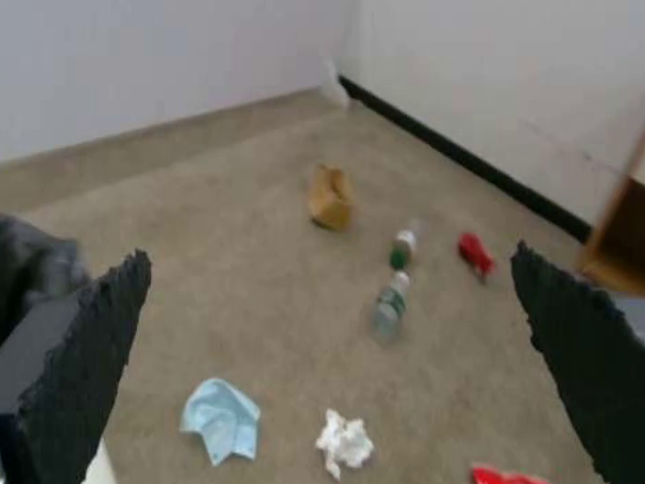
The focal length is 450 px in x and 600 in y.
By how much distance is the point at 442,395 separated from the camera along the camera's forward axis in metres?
0.898

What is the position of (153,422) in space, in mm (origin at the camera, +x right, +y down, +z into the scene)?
(-268, 216, 688)

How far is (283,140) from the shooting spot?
4.913 feet

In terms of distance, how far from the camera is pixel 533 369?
3.364ft

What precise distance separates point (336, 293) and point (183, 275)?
0.344 m

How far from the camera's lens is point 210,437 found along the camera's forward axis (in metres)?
0.674

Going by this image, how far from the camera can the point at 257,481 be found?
668mm

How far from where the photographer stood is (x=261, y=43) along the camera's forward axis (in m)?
1.538

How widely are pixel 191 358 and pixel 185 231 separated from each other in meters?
0.312

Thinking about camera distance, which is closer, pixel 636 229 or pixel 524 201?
pixel 636 229

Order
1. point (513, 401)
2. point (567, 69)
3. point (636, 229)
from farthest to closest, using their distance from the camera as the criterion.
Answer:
1. point (567, 69)
2. point (636, 229)
3. point (513, 401)

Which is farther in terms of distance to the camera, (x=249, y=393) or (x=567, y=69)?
(x=567, y=69)

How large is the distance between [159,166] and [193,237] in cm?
26.1

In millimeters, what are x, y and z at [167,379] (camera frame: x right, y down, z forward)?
(-267, 179, 752)

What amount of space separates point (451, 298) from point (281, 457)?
1.961 ft

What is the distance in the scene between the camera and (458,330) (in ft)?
3.461

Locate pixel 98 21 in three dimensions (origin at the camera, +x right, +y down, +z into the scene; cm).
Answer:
(-54.5, -40.3, 107.7)

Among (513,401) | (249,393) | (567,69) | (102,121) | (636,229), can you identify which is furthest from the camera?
(567,69)

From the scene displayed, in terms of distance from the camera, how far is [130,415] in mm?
685

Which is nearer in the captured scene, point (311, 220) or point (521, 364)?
point (521, 364)

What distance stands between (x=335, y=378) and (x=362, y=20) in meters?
1.363

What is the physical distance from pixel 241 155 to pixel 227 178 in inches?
5.06

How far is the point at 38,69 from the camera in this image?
0.999 meters
